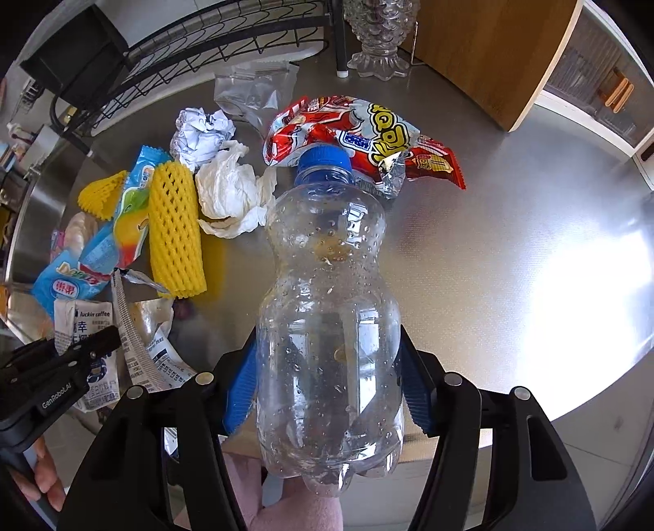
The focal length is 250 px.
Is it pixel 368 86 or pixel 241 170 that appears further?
pixel 368 86

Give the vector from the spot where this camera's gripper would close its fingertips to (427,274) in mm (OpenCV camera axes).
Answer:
(63, -33, 21)

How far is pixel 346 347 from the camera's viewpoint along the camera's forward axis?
3.50 inches

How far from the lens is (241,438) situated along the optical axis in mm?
133

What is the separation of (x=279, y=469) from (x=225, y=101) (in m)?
0.230

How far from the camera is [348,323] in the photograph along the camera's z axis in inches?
3.59

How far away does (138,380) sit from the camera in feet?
0.306

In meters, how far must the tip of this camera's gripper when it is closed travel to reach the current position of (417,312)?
0.057

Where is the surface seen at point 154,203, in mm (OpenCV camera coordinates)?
(-114, -43, 135)

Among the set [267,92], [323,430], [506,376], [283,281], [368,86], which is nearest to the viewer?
[323,430]

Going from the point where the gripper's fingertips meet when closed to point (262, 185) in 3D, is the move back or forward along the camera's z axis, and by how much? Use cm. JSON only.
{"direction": "forward", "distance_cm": 2.8}

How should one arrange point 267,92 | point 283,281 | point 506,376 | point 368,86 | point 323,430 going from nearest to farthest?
1. point 323,430
2. point 283,281
3. point 506,376
4. point 267,92
5. point 368,86

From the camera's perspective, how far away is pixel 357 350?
0.089 m

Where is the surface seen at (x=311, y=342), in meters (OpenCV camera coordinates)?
(-0.006, 0.028, 0.090)

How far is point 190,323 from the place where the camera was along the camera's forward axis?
0.510 ft

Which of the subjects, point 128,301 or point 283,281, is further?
point 128,301

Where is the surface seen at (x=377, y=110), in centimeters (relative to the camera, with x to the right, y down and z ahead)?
(3.6, -11.0, 14.9)

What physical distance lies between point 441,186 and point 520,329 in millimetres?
120

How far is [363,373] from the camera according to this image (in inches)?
3.41

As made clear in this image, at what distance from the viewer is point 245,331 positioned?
0.496ft

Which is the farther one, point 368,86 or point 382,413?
point 368,86

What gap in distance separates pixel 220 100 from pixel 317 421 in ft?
0.697

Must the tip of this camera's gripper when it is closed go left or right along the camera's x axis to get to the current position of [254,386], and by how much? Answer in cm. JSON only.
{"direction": "left", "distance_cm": 3.0}

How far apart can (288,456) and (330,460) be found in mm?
17

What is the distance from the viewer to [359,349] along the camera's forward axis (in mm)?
89

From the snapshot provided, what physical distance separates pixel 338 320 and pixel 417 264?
8.4 cm

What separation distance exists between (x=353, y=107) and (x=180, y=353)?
21.6 centimetres
